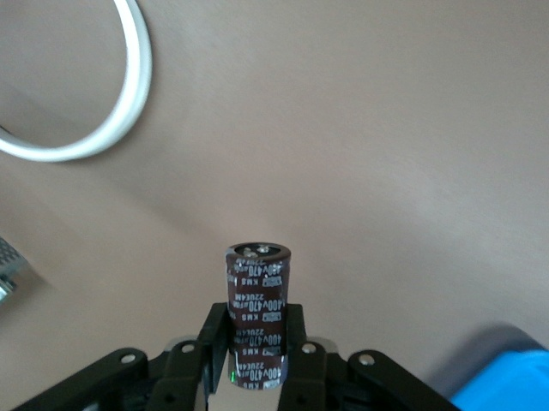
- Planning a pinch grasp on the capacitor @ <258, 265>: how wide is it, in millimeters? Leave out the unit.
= 25
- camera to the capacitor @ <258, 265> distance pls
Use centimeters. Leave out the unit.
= 13.6
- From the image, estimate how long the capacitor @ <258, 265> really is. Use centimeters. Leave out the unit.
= 6.5
